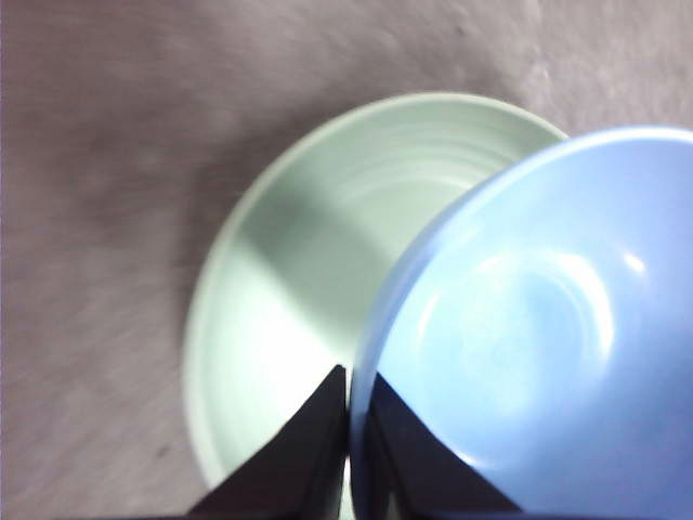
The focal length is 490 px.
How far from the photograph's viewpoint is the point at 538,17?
0.764 ft

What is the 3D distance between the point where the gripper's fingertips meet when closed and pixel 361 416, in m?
0.025

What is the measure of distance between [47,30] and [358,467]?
0.610 ft

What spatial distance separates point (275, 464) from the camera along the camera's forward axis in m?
0.078

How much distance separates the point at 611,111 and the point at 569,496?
0.184 metres

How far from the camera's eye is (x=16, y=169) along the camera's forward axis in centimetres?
17.7

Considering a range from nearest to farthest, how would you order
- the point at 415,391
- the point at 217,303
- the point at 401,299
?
the point at 401,299 < the point at 415,391 < the point at 217,303

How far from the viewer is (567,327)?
165mm

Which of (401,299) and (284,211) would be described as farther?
(284,211)

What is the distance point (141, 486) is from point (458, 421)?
0.126 m

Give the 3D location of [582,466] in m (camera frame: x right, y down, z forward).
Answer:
(0.074, 0.067, 0.161)

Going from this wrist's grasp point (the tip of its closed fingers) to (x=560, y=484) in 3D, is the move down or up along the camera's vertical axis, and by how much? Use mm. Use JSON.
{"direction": "down", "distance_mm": 42}

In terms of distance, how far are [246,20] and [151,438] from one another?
0.169 m

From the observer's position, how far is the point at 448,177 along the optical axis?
21.7cm

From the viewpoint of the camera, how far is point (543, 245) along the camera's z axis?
0.504 ft

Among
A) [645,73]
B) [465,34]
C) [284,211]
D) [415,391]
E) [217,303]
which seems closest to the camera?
[415,391]

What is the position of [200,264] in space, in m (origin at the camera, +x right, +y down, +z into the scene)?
(-0.061, 0.002, 0.195)

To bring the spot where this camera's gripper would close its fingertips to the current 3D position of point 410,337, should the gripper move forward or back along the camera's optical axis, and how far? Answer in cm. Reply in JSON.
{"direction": "forward", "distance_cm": 2.7}

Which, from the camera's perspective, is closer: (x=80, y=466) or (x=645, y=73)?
(x=80, y=466)

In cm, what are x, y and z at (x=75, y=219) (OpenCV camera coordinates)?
(-10.3, -1.5, 18.3)

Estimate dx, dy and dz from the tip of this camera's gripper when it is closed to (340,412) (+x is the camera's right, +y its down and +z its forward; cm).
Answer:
(-0.4, 0.0, -2.6)

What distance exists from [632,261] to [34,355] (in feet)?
0.682

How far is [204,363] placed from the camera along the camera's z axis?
174 mm

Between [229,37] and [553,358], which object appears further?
[229,37]

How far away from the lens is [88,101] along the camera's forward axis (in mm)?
183

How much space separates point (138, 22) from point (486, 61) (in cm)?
14.8

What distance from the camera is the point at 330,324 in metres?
0.206
